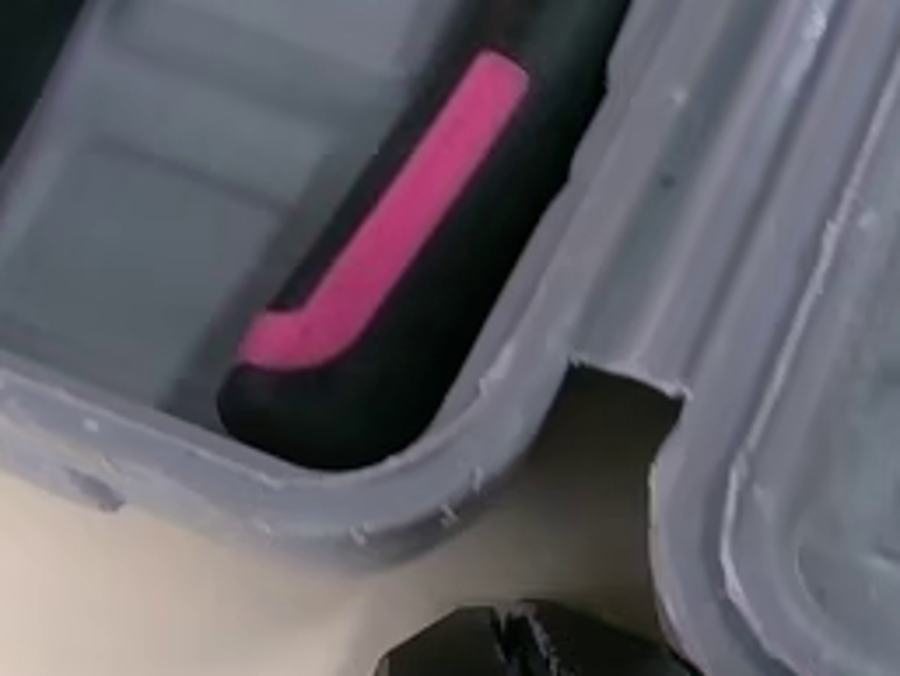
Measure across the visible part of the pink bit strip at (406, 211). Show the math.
True size ≈ 2.6 cm
Edges: (276, 369), (522, 72)
Size in the image = sqrt((522 - 276)^2 + (369 - 72)^2) = 386 px
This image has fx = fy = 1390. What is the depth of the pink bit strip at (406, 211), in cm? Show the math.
Distance from the camera = focal length * true size / size in the image = 1390 * 2.6 / 386 = 9.4 cm
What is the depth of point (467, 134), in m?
0.09
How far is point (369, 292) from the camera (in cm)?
9.0
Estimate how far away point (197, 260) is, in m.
0.10
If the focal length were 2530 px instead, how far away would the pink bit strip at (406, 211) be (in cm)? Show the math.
Distance from the camera = focal length * true size / size in the image = 2530 * 2.6 / 386 = 17.0 cm
